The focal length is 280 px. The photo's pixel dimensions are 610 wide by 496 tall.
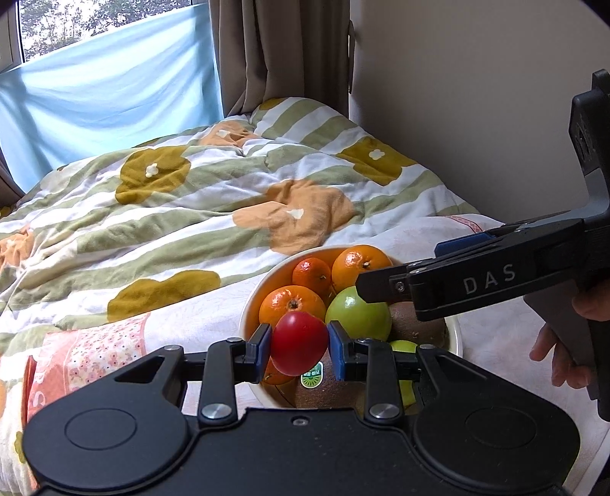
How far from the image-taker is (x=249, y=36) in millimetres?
794

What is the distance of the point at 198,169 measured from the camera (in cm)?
71.1

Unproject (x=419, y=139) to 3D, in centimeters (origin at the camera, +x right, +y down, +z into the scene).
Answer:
(46.7, -49.0, 97.1)

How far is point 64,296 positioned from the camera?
51.3 cm

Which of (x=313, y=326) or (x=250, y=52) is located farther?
(x=250, y=52)

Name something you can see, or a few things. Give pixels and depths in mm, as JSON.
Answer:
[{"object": "bowl", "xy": [252, 301], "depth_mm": 251}, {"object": "red tomato", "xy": [300, 342], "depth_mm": 133}]

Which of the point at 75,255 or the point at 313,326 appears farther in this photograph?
the point at 75,255

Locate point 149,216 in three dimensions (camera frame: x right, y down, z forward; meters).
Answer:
(-0.384, -0.121, 0.641)

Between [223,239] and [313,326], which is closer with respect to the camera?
[313,326]

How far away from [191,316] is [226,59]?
1.08 meters

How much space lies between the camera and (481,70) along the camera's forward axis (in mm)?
591

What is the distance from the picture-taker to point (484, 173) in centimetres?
76.4

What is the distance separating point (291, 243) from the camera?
1.962ft

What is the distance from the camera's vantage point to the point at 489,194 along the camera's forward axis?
77.7 centimetres

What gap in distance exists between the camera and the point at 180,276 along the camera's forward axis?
1.760 feet

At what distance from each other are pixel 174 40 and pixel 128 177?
0.74 metres

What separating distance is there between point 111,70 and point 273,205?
3.494ft

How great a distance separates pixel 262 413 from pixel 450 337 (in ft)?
0.74
